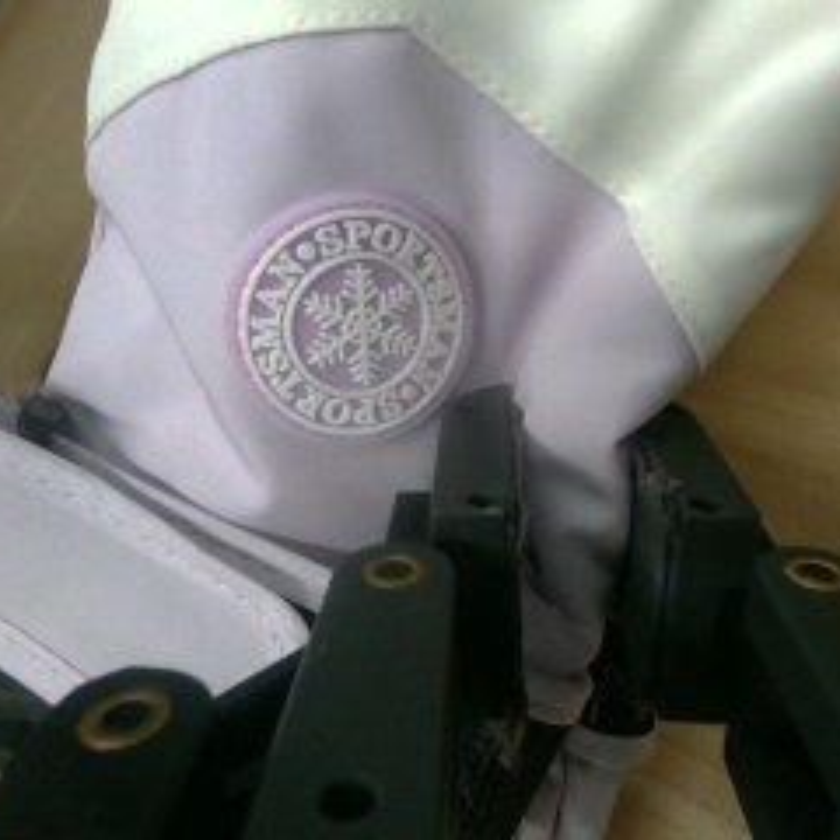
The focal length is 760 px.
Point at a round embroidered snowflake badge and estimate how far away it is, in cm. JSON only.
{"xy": [348, 313], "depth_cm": 8.6}
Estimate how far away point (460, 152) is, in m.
0.081
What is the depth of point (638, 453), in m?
0.092
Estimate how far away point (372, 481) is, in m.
0.096
